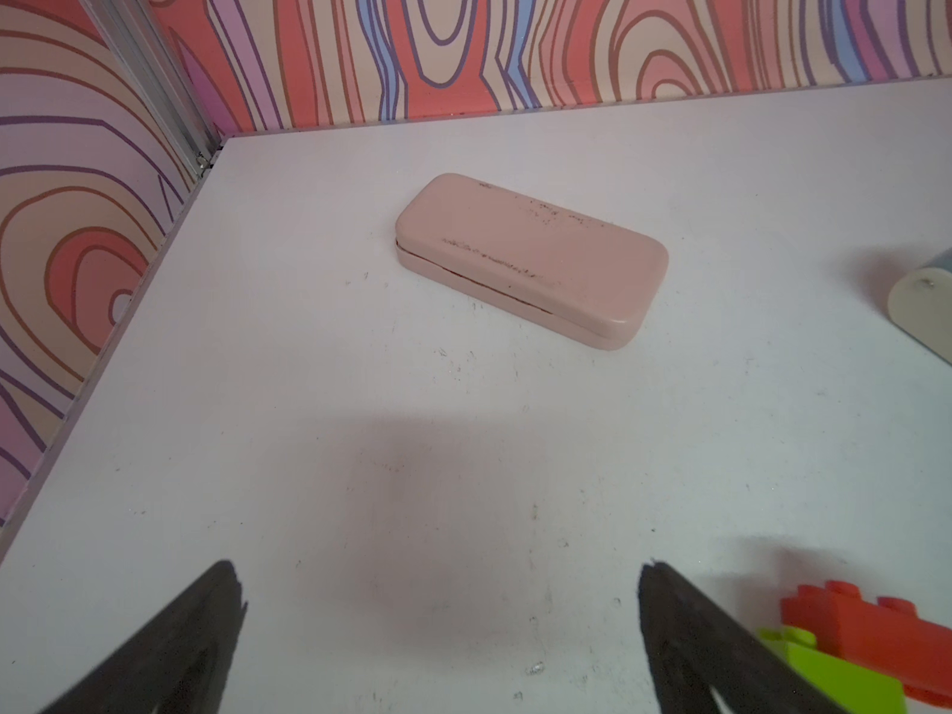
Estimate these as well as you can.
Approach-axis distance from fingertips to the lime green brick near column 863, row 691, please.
0.7 centimeters
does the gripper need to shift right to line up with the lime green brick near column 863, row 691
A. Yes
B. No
A.
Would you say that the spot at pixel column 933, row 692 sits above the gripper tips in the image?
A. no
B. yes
A.
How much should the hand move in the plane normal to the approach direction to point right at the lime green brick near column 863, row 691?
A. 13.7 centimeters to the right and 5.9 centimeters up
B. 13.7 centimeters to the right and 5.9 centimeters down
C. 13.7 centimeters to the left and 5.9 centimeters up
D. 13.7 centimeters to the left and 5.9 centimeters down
B.
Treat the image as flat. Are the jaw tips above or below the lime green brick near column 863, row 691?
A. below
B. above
B.
